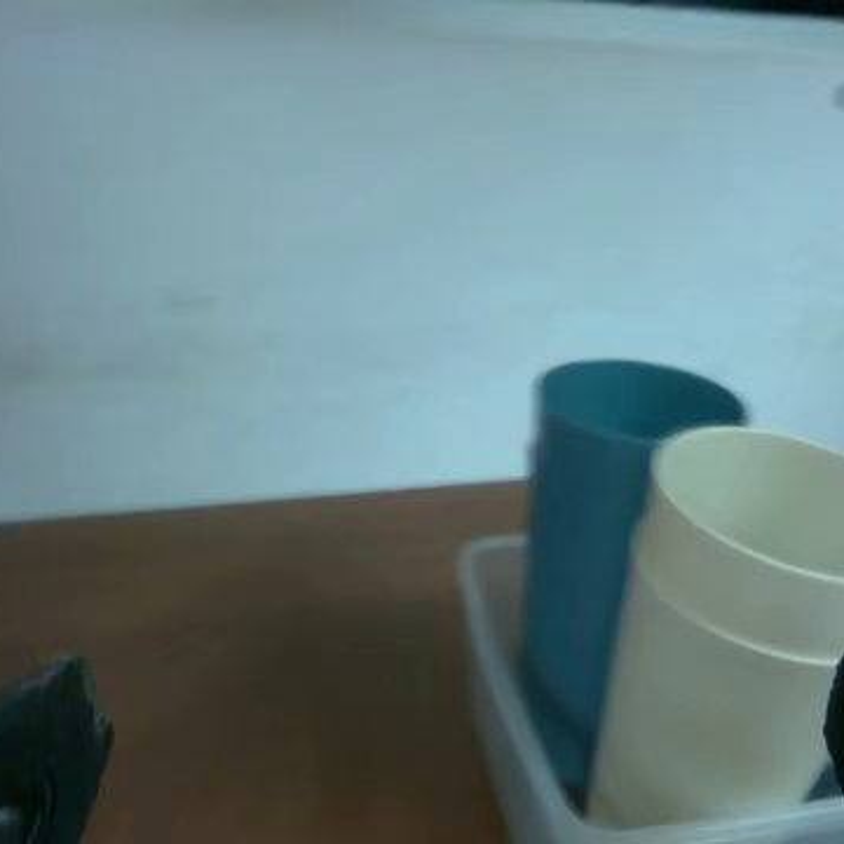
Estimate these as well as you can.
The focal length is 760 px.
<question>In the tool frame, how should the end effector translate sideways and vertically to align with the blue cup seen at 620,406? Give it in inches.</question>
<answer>right by 2.8; down by 3.3</answer>
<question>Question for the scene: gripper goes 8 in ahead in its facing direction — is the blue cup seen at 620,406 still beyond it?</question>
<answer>yes</answer>
